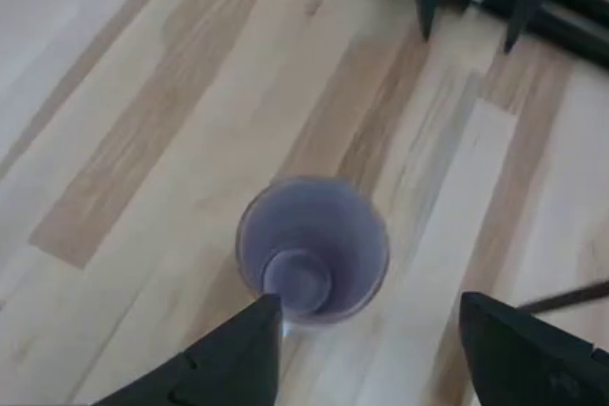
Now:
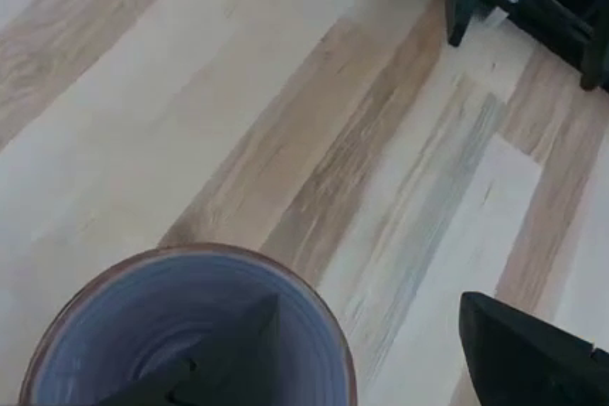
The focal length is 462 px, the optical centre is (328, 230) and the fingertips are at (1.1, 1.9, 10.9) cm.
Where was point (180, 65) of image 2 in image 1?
[257, 83]
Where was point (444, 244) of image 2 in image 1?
[446, 181]
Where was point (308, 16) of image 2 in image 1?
[333, 35]
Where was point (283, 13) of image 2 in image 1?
[317, 36]
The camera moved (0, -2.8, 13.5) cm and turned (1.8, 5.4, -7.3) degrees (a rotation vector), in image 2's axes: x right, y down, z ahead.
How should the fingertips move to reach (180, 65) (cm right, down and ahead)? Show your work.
In image 1: (257, 83)
Lens distortion: small
Without the rotation = (257, 83) rotated by (-1.8, -5.4, 7.3) degrees = (231, 86)
Disparity in x = 231 − 180 = 51 px
Pixels from centre = 231 − 328 = -97 px
Depth = (focal length × move right − pixels from centre × move ahead) / disparity = (462 × 0 − (-97) × 13.5) / 51 = (0 − (-1309.5)) / 51 = 1309.5 / 51 = 25.7 cm
Right of the camera = (x − centre x) × depth / focal length = (180 − 328) × 25.7 / 462 = -8.2 cm
Down from the camera = (y − centre y) × depth / focal length = (65 − 230) × 25.7 / 462 = -9.2 cm
From the fingertips = (right, down, depth) − fingertips = (-8.2, -9.2, 25.7) − (1.1, 1.9, 10.9) = (-9.3, -11.1, 14.8) cm
Is that point where the fingertips would close? no
